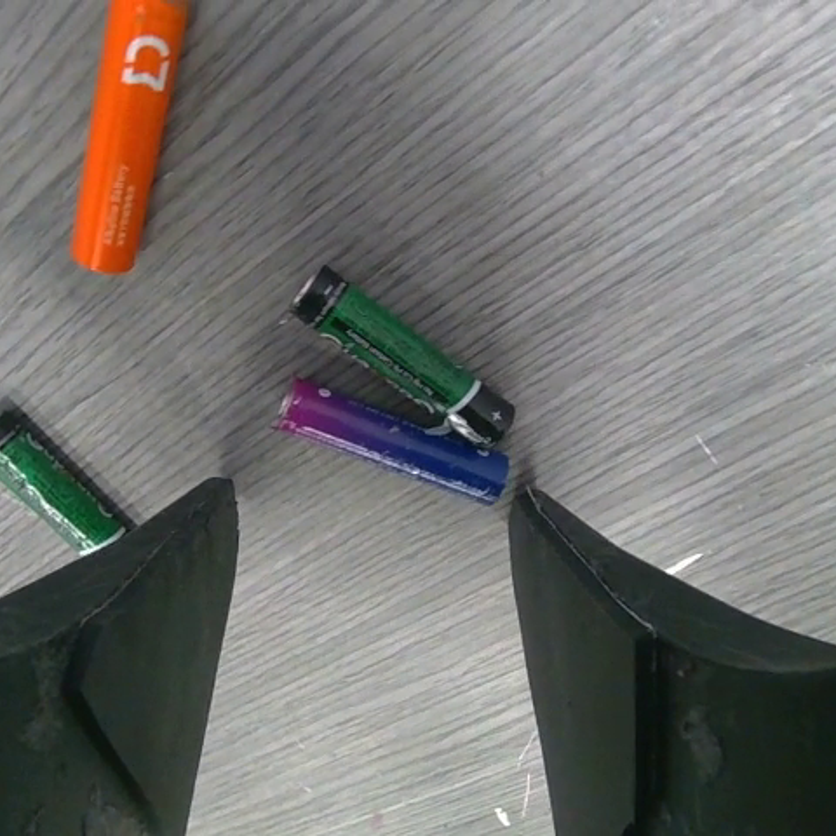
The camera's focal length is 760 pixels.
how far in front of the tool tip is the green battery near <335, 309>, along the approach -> 9 mm
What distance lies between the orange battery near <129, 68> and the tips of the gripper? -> 86 mm
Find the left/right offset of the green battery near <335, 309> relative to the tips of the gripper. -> 5 mm to the left
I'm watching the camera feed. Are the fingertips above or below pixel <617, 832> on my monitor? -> above
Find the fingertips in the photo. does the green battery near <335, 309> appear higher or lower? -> higher
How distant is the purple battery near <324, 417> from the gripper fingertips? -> 23 mm
